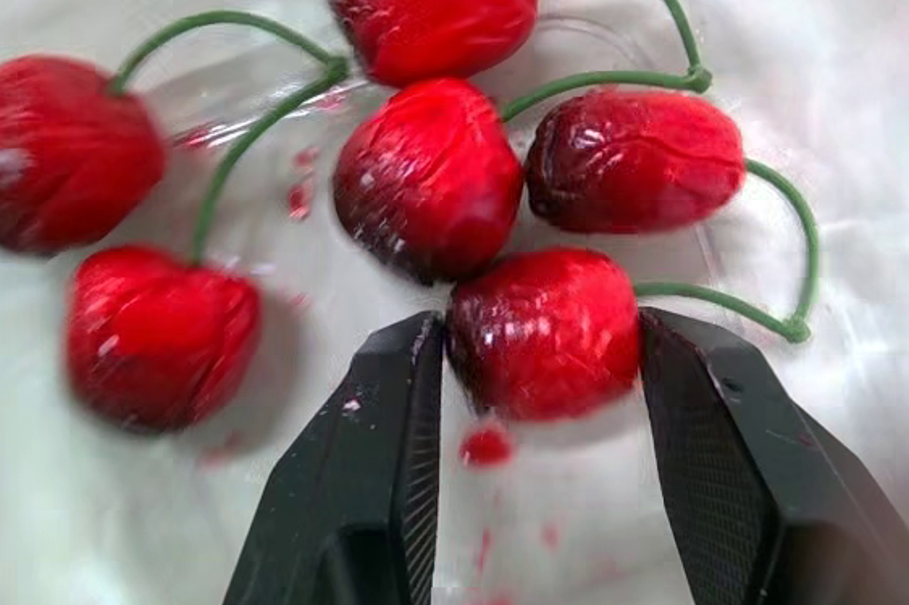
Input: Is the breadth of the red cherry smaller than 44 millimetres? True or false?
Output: true
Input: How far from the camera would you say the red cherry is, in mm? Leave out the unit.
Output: 88
